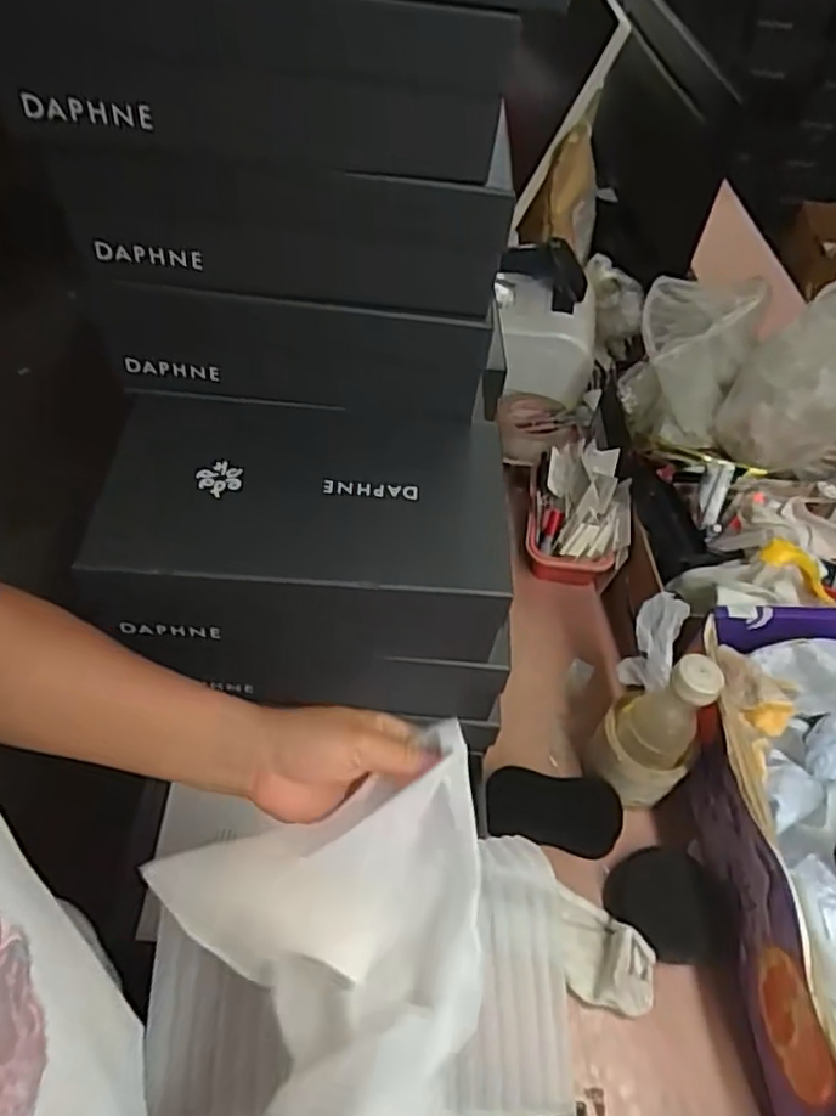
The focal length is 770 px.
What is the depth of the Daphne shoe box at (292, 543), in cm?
60.6
